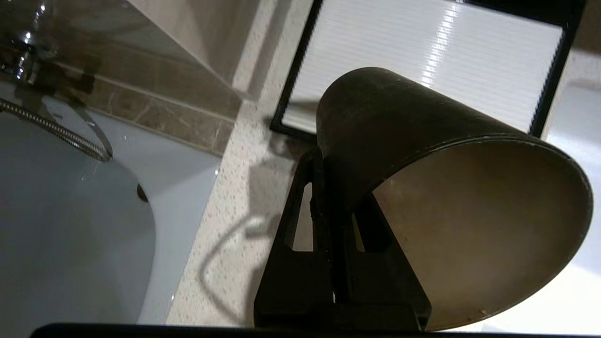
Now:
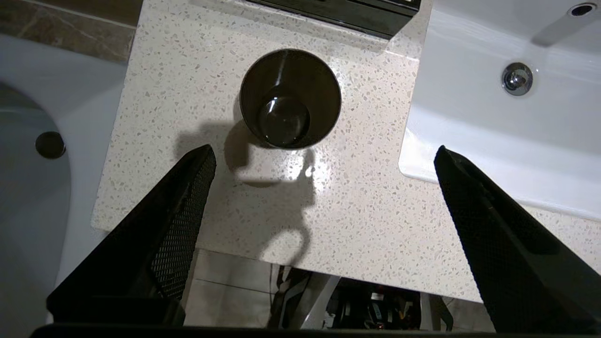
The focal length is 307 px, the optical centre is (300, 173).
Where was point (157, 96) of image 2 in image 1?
[229, 237]
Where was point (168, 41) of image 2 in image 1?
[244, 186]
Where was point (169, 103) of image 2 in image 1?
[239, 246]
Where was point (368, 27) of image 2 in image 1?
hidden
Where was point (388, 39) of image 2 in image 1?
hidden
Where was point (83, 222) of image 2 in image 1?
[159, 291]
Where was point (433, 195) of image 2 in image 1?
out of view
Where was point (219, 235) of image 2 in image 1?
out of view
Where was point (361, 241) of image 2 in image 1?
out of view
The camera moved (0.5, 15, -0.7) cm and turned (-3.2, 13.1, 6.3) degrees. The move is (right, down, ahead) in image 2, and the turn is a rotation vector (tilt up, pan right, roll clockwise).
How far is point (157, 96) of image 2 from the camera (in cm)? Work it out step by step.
Same point in image 1: (229, 237)
Lens distortion: small
With the camera's turn undone = (229, 237) rotated by (3.2, -13.1, -6.3) degrees = (158, 236)
Disparity in y = 236 - 96 = 140 px
Pixels from centre = 236 - 173 = 63 px
Depth = (focal length × move down - pixels from centre × move ahead) / disparity = (307 × 15 - 63 × (-0.7)) / 140 = (4605 - (-44.1)) / 140 = 4649.1 / 140 = 33.2 cm
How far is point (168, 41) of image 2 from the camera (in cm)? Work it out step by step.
Same point in image 1: (244, 186)
Lens distortion: small
With the camera's turn undone = (244, 186) rotated by (3.2, -13.1, -6.3) degrees = (168, 180)
Disparity in y = 180 - 41 = 139 px
Pixels from centre = 180 - 173 = 7 px
Depth = (focal length × move down - pixels from centre × move ahead) / disparity = (307 × 15 - 7 × (-0.7)) / 139 = (4605 - (-4.9)) / 139 = 4609.9 / 139 = 33.2 cm
